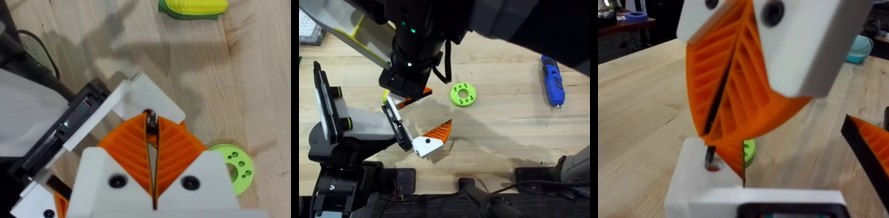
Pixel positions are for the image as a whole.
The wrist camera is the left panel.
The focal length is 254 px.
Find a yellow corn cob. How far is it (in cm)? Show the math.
Position in the image: (191, 5)
Edge pixels: (158, 7), (227, 7)
Size in pixels = 227 - 158 = 69 px
True size: about 9.1 cm
Distance = focal length * true size / size in pixels = 254 * 9.1 / 69 = 33.5 cm
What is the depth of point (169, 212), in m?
0.101
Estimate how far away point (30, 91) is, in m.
0.170
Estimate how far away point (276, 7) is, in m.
0.355
